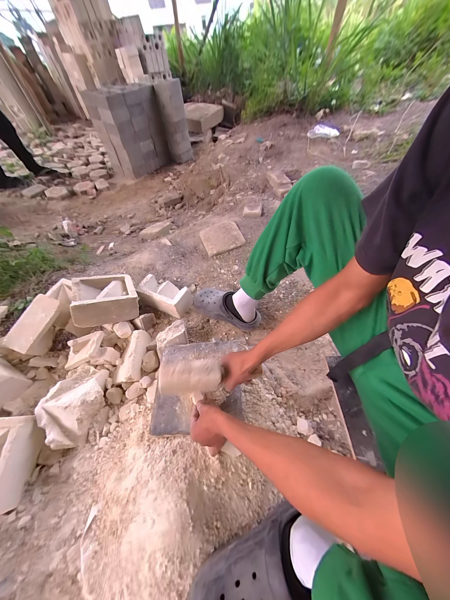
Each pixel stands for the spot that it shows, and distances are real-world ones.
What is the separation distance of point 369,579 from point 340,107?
275.9 centimetres

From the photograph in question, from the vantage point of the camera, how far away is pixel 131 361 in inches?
23.90

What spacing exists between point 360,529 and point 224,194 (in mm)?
1572

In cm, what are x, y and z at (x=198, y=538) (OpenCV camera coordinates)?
(-4.9, 44.4, 35.7)

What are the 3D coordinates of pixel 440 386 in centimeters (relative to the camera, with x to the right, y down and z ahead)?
(20.9, 8.4, 18.6)

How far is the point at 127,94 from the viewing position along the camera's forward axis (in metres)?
1.71

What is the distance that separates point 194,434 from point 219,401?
11.5 centimetres

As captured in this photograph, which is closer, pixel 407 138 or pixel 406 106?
pixel 407 138

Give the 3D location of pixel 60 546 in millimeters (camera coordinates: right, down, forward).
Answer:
(-368, 551, 428)

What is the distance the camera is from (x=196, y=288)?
0.85m

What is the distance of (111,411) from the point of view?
23.19 inches

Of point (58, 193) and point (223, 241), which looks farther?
point (58, 193)

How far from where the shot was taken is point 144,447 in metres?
0.48

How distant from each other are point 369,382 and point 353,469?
179 mm

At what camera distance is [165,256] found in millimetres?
1015

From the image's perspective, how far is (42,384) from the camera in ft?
2.18

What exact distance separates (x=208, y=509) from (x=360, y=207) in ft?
2.15

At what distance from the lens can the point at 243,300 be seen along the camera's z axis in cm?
63.7

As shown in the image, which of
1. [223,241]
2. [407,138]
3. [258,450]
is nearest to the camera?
[258,450]

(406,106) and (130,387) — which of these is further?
(406,106)

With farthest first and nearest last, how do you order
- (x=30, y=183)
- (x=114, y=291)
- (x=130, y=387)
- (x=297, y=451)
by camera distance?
(x=30, y=183), (x=114, y=291), (x=130, y=387), (x=297, y=451)

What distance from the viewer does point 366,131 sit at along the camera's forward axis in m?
1.58

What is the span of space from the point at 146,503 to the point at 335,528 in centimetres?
38.2
